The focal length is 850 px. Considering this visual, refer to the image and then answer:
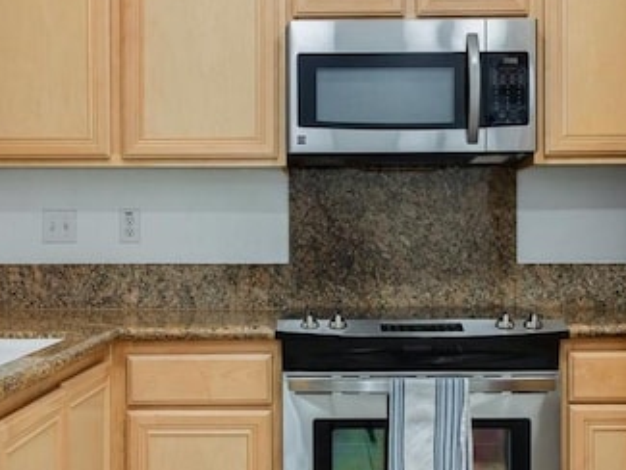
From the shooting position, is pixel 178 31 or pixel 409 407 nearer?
pixel 409 407

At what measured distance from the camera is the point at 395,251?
2.91 meters

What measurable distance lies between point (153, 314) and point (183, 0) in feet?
3.25

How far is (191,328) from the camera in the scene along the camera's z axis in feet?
7.73

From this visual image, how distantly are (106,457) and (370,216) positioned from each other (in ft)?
3.93

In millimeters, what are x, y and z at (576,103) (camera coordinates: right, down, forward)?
(808, -402, 2624)

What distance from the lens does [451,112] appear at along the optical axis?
253cm

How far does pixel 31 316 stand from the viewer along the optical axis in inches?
106

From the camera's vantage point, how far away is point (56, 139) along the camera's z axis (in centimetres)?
267

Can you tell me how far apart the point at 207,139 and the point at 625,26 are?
52.2 inches

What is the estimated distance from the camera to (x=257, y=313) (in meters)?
2.81

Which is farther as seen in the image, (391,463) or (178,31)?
(178,31)

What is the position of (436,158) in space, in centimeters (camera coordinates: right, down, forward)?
(39, -24, 267)

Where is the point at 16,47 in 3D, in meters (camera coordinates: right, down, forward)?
(-0.92, -0.58, 2.67)

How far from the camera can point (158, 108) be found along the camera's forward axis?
8.74ft

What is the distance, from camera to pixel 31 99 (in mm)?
2668

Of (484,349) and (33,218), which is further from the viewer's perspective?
(33,218)

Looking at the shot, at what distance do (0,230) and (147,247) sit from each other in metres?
0.51

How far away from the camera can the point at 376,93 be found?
2.54 m

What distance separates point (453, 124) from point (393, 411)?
2.84 feet

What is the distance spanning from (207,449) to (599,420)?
1093 mm
